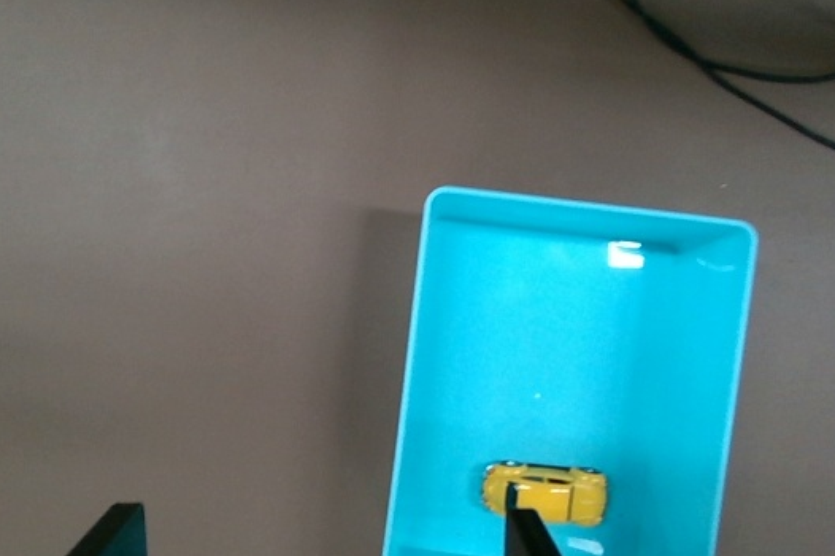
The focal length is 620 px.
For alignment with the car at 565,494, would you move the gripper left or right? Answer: Right.
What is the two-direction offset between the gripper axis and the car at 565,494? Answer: 6.9 in right / 5.6 in down.
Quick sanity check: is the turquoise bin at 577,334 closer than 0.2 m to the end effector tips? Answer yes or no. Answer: No.
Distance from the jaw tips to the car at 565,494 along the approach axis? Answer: 13.0 in.
